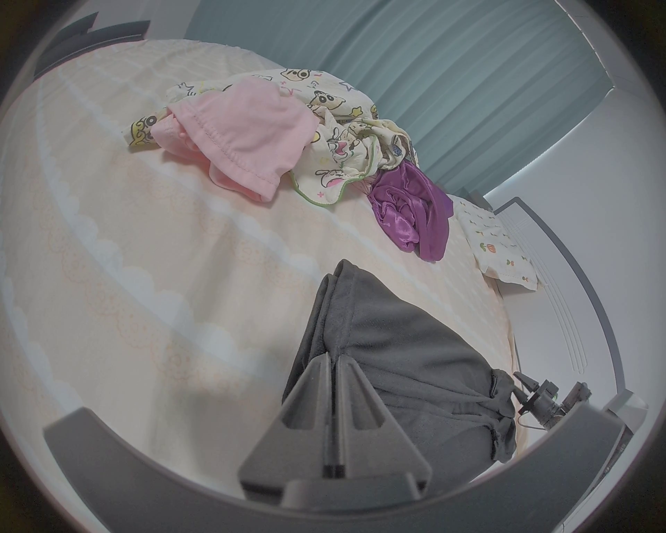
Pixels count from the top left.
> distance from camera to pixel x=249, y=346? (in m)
around 0.093 metres
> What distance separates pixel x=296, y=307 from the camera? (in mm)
around 121 millimetres
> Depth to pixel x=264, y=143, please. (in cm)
around 12.8 centimetres
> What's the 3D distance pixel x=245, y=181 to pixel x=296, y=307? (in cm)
around 10.3 centimetres
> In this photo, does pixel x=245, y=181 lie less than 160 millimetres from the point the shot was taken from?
yes
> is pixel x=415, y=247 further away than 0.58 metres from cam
no
